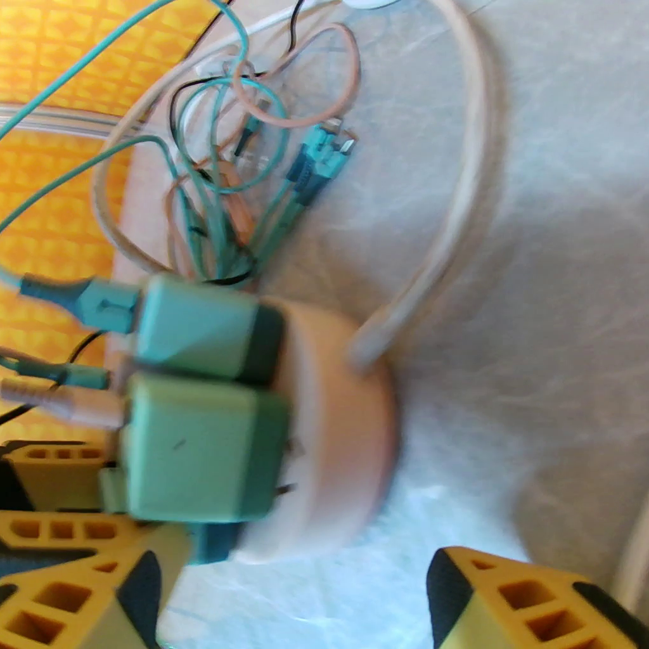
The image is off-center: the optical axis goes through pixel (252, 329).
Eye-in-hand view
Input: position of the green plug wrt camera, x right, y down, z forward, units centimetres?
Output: (-2.2, 2.6, 11.0)
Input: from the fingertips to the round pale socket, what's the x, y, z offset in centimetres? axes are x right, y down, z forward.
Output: (1.3, -3.1, 2.9)
